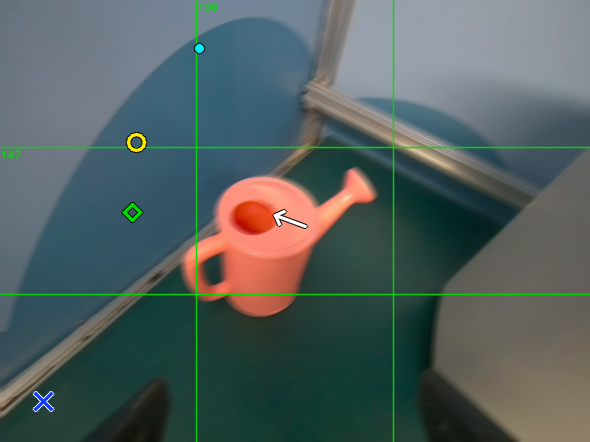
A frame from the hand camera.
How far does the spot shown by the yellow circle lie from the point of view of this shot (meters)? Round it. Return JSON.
{"value_m": 0.24}
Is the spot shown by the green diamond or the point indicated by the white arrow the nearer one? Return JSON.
{"value": "point indicated by the white arrow"}
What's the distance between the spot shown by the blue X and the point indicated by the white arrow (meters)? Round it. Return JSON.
{"value_m": 0.25}
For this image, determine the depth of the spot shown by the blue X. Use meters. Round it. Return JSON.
{"value_m": 0.20}
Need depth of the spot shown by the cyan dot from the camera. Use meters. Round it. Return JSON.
{"value_m": 0.26}
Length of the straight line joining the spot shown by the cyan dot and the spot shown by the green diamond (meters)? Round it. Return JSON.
{"value_m": 0.17}
